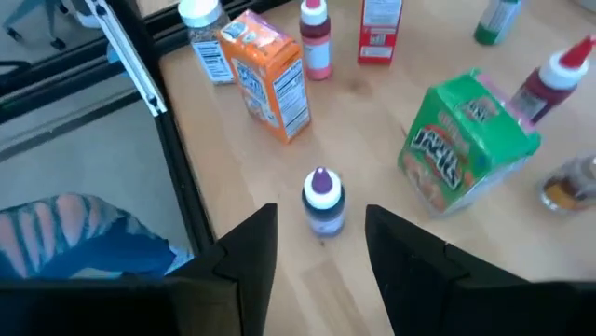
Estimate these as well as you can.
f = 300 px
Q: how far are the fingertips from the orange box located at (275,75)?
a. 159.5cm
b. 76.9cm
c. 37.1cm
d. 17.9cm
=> d.
